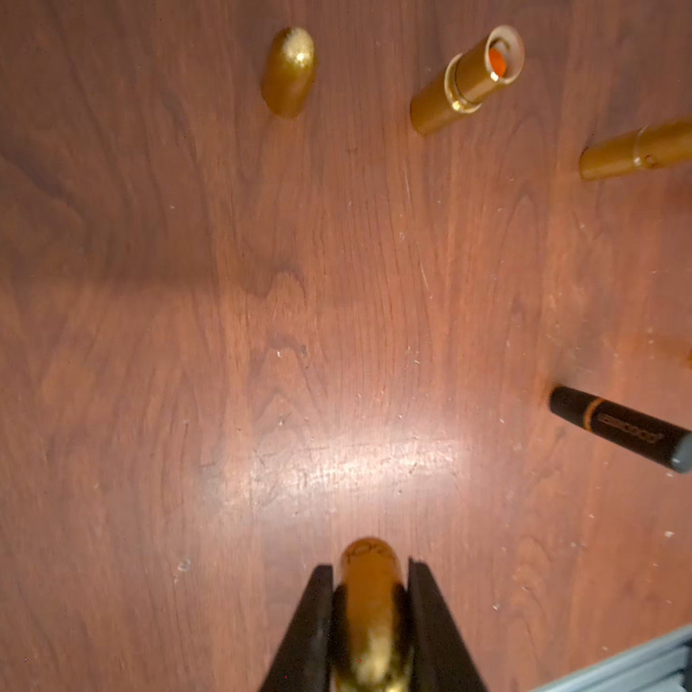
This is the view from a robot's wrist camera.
[INFO] the open lipstick long side: 5.5 cm
[INFO] the open lipstick_width: 2.1 cm
[INFO] deeper object, the rounded gold lipstick cap vs the wooden table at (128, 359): The wooden table
[INFO] the open lipstick distance from viewpoint: 14.8 cm
